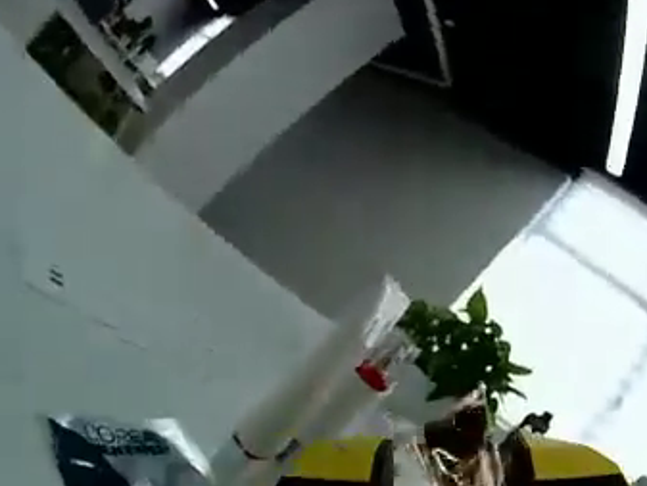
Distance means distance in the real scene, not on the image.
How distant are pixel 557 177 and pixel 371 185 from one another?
4.194ft

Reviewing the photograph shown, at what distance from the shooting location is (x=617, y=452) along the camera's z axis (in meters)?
1.583

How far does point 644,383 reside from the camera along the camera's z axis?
5.469 feet

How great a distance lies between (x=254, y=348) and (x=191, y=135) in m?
1.727

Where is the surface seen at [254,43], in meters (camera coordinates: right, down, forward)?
(-0.423, -1.026, 1.953)

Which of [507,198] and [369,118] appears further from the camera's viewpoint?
[369,118]

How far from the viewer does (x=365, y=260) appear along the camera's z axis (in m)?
2.564

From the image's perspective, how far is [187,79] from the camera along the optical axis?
6.499ft

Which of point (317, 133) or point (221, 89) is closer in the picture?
point (221, 89)

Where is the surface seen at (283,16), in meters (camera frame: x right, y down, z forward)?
(-0.295, -1.211, 1.980)

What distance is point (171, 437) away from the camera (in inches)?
10.63

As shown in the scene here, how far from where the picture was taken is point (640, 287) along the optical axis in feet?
6.170

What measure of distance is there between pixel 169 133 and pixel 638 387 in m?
2.903

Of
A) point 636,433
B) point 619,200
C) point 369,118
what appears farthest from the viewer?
point 369,118

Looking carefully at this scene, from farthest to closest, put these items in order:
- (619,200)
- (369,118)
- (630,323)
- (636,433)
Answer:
(369,118) → (619,200) → (630,323) → (636,433)

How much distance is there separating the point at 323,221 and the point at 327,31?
1245 mm

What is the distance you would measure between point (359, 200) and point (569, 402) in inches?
72.73

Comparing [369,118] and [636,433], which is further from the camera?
[369,118]

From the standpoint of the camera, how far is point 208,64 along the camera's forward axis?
6.486 feet

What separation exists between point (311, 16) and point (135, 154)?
118.8cm

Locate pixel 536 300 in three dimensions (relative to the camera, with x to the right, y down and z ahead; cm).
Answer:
(121.8, 34.0, 210.3)

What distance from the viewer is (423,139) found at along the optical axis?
2811 mm

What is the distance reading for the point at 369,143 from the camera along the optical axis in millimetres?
2940
